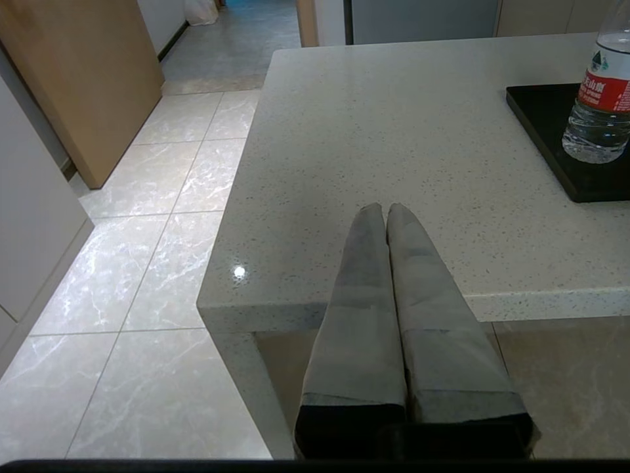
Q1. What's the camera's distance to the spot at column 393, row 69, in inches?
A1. 28.1 in

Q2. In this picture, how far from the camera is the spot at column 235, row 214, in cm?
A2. 46.0 cm

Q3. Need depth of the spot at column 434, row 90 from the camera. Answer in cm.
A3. 64.5 cm

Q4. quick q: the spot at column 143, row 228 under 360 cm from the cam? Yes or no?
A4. yes

